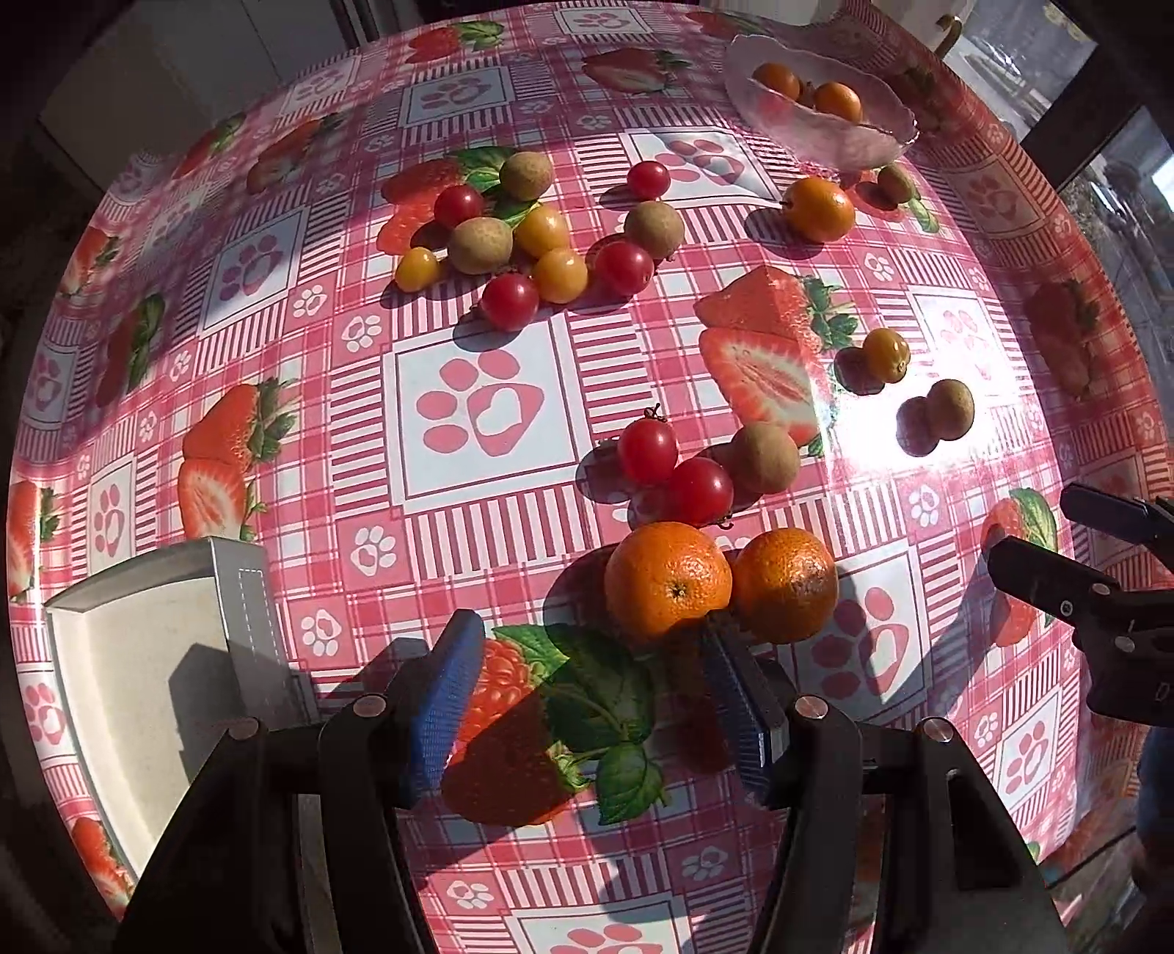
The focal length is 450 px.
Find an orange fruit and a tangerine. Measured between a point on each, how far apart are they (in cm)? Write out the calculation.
Orange fruit: at (666, 574), depth ≈ 12.5 cm
Tangerine: at (817, 207), depth ≈ 15.8 cm
Offset in the image plane ≈ 17.7 cm
Depth offset = 15.8 - 12.5 = 3.3 cm
Straight-line distance = √(offset in the image plane² + depth offset²) = √(17.7² + 3.3²) = 18.0 cm
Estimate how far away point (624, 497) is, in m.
0.162
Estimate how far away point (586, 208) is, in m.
0.184
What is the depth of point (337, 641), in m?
0.151
